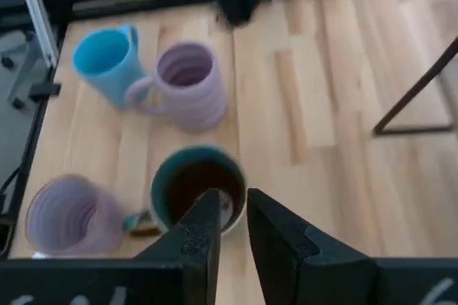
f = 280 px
> To pan the camera from the blue mug at <104, 74> toward the cup at <186, 78>, which way should it not turn, left or right?
left
> After rotating the photo 90 degrees clockwise, is the blue mug at <104, 74> lower or higher than the cup at <186, 78>?
higher
